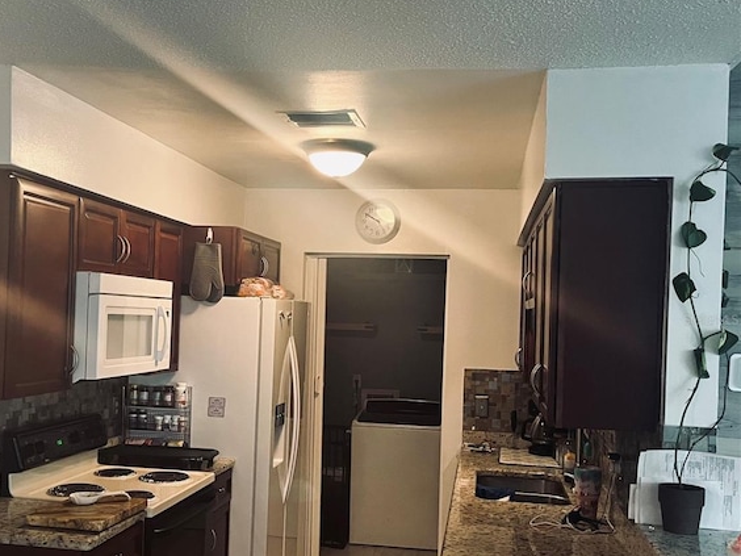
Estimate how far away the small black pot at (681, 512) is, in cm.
246.3
